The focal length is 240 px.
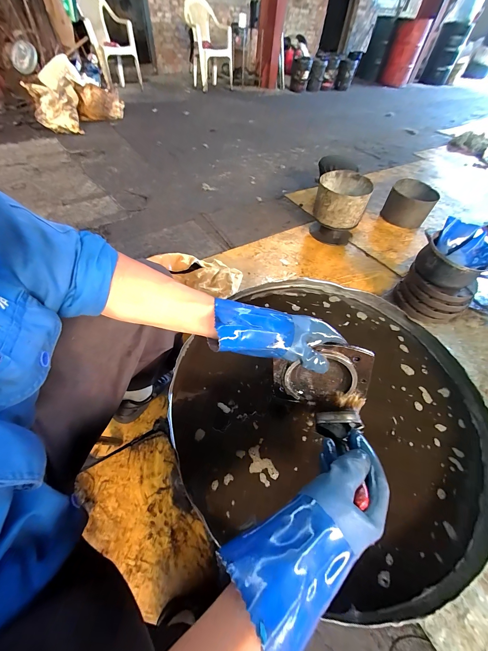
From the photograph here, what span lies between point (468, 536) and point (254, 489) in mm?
310

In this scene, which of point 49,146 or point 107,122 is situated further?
point 107,122

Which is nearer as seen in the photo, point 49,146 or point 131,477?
point 131,477

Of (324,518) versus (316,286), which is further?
(316,286)

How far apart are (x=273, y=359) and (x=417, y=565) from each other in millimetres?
336

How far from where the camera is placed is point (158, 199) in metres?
1.547

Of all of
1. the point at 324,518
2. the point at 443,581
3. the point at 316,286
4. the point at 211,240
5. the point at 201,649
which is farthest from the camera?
the point at 211,240

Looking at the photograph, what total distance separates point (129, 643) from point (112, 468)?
0.538 m

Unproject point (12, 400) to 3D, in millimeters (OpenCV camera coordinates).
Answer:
(-223, 73, 235)

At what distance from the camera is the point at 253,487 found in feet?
1.229

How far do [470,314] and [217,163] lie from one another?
72.35 inches

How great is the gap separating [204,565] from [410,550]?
0.504m

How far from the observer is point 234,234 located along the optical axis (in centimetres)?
146.2

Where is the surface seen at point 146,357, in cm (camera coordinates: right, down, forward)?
(-19.5, 6.4, 48.6)

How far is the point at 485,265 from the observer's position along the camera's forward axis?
893mm

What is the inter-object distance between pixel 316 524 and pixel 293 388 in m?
0.222

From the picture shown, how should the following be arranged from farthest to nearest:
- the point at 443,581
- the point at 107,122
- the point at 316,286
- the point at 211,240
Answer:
the point at 107,122 > the point at 211,240 > the point at 316,286 > the point at 443,581

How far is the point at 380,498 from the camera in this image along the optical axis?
26.3cm

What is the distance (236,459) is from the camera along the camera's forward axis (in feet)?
1.313

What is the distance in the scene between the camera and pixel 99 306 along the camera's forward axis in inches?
13.48

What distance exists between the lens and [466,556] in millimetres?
334

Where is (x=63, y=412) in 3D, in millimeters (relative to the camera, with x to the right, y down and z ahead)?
(-302, 146, 408)

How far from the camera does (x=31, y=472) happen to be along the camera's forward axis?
0.711 feet
